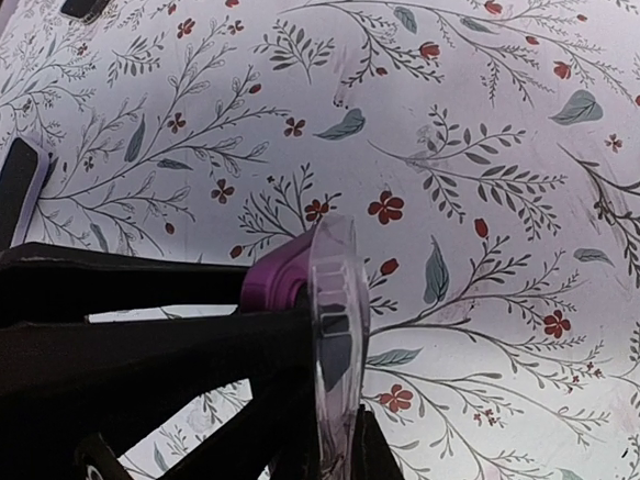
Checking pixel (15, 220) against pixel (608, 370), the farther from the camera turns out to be pixel (15, 220).
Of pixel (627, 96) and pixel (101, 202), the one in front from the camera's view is pixel (627, 96).
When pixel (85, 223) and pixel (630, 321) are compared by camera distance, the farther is pixel (85, 223).
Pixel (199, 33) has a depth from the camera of 9.0 inches.
